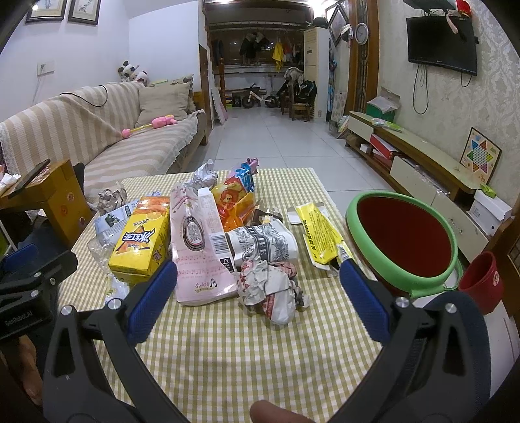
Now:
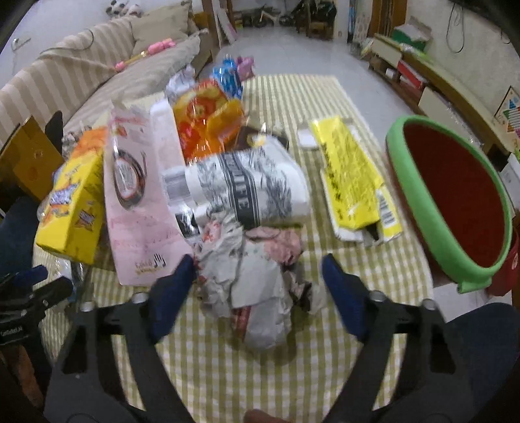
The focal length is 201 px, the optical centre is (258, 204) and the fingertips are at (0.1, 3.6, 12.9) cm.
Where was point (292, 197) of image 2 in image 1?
[289, 248]
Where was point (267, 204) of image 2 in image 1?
[276, 252]
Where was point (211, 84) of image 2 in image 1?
[236, 181]
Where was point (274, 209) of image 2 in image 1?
[279, 254]
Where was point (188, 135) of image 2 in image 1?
[222, 213]
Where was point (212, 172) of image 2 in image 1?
[245, 235]
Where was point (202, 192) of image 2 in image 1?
[240, 246]
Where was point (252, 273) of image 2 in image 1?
[275, 278]
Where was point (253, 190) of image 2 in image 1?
[268, 245]
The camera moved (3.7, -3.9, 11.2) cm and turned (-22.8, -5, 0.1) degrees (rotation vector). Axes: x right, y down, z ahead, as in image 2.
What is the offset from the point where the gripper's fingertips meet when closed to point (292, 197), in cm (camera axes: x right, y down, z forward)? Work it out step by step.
Match in image 1: (289, 248)
Lens distortion: too large to triangulate
Depth by eye ≈ 13.6 cm
Right of the camera = (x − centre x) × depth ÷ focal length = (292 − 258) × 13.6 ÷ 201 = 2.3 cm
Down from the camera = (y − centre y) × depth ÷ focal length = (197 − 204) × 13.6 ÷ 201 = -0.5 cm
Offset = (right, down, depth) − fingertips = (2.3, -0.5, 13.6) − (0.1, 3.6, 12.9) = (2.2, -4.1, 0.7) cm
Between the fingers? no
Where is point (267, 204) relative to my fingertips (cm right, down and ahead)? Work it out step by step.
Match in image 1: (276, 252)
Lens distortion: too large to triangulate
Depth by eye ≈ 13.6 cm
Right of the camera = (x − centre x) × depth ÷ focal length = (267 − 258) × 13.6 ÷ 201 = 0.6 cm
Down from the camera = (y − centre y) × depth ÷ focal length = (204 − 204) × 13.6 ÷ 201 = 0.0 cm
Offset = (right, down, depth) − fingertips = (0.6, 0.0, 13.6) − (0.1, 3.6, 12.9) = (0.5, -3.6, 0.7) cm
Between the fingers? no
